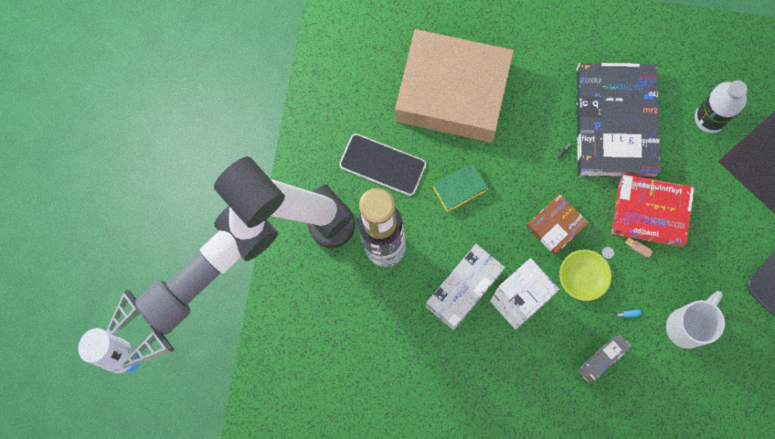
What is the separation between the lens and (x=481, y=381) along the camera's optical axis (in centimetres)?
174.3

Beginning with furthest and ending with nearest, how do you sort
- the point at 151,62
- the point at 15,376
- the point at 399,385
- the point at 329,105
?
the point at 151,62
the point at 15,376
the point at 329,105
the point at 399,385

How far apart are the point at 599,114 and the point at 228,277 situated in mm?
1046

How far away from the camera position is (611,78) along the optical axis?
1822 mm

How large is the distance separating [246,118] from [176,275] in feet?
3.670

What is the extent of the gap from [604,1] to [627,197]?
1.325 feet

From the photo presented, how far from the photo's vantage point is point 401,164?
182.5cm

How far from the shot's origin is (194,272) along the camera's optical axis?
4.658ft

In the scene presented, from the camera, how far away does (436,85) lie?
5.862 feet

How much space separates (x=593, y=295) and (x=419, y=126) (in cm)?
45.2

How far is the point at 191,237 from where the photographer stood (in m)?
2.430

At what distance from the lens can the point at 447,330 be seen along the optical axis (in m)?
1.764

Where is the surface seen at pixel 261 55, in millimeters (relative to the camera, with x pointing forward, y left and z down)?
(2528, 328, -428)

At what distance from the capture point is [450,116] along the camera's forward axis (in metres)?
1.773

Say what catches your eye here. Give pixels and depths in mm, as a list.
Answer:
- bowl [585,274]: 1775 mm

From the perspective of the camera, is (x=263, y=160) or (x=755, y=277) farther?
(x=263, y=160)

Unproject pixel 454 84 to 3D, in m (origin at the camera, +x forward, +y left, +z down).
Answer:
(1.786, -0.124, -0.249)

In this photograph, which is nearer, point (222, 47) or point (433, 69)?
point (433, 69)
